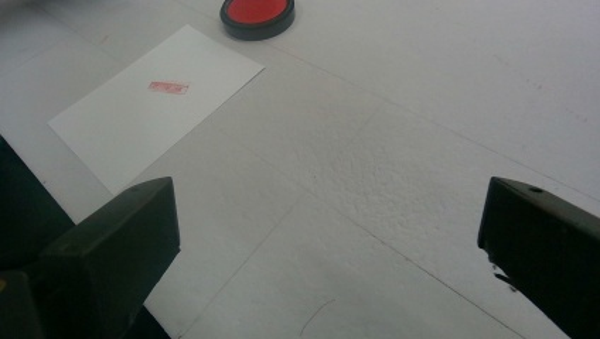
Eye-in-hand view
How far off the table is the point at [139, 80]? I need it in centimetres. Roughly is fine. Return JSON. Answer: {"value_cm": 0}
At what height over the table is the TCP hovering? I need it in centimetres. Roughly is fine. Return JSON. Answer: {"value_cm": 7}
